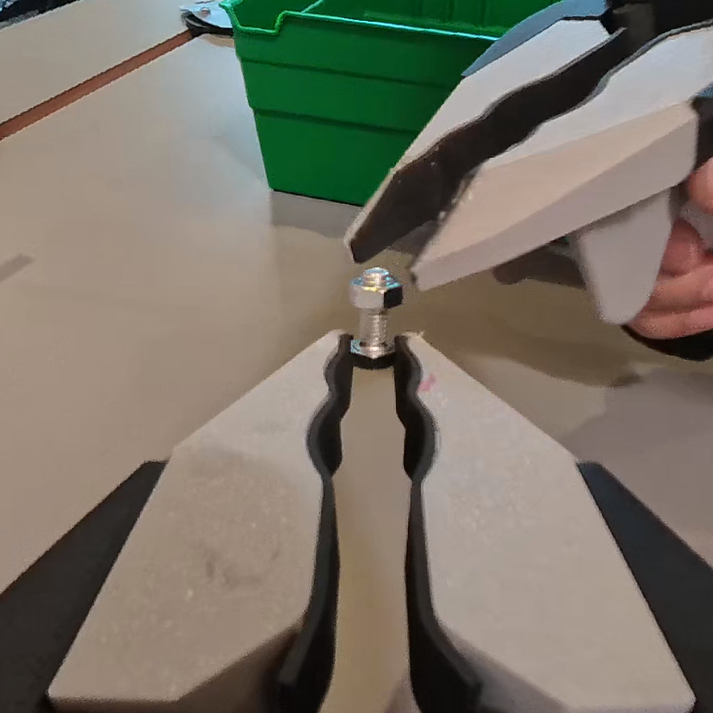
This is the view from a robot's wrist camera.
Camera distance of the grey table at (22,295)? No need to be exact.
33 cm.
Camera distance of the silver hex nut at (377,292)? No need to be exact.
14 cm.
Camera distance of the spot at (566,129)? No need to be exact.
14 cm.
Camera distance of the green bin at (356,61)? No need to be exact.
33 cm.
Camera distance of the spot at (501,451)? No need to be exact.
10 cm.
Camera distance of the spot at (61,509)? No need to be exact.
23 cm.
